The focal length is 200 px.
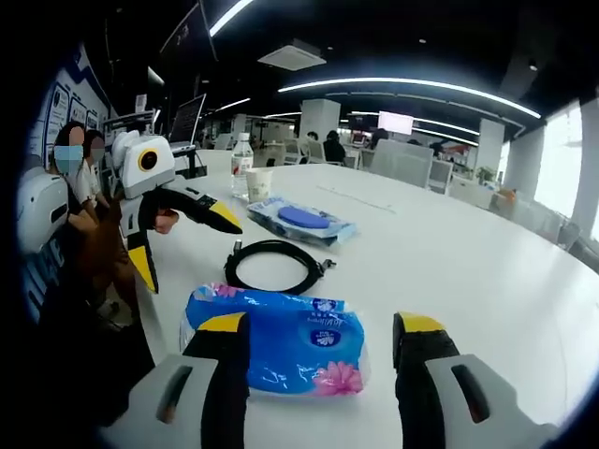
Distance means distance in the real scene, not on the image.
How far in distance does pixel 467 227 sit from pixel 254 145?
5812 millimetres

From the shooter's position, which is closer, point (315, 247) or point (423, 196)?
point (315, 247)

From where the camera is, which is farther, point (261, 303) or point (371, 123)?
point (371, 123)

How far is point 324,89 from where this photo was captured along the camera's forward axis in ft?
14.323

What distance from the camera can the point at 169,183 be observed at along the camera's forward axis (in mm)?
193

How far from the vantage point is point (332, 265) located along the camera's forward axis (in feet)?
0.884

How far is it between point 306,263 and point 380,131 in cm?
266.9

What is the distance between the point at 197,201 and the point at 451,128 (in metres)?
5.849

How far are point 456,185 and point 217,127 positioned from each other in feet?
19.486

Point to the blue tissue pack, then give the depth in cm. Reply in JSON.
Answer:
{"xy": [276, 339], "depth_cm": 13.8}

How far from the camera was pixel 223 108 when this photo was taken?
446.1 cm

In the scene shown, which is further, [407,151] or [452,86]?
[452,86]

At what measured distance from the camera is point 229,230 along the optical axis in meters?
0.209

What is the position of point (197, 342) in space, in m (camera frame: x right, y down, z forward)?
(-0.058, 0.054, 0.069)

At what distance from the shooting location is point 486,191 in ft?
7.618

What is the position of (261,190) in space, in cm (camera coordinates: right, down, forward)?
(-13.6, -8.9, 45.2)

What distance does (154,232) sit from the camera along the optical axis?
297 mm

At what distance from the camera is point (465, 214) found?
0.616m
